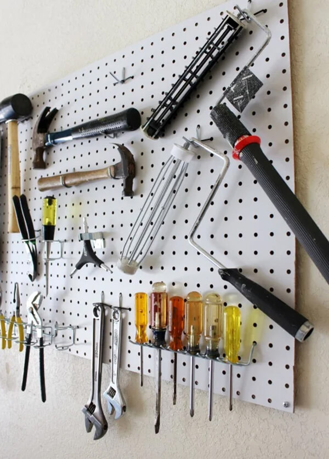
- Estimate which is larger: the adjustable wrench at column 96, row 379 or the black handled tool at column 243, row 281.
= black handled tool
- Give the depth of the black handled tool at column 243, row 281 relative to the camera. (Unit: centimeters) Round it. Number only.
= 98
- How far away does the screwdriver at column 158, row 339 sit from the point where this was shot? (Unit: centimeters) Round it. Number only.
= 108
- Guess the length of the screwdriver at column 158, row 339. (Unit: centimeters) Round it. Number only.
= 27
- Could you tell me how far apart the adjustable wrench at column 96, row 379 and the screwdriver at column 158, row 339 really are? (Unit: centimeters) Round it. Number only.
= 22
- Say the depth of the adjustable wrench at column 96, row 379. (Unit: centimeters) Round it. Number only.
= 122
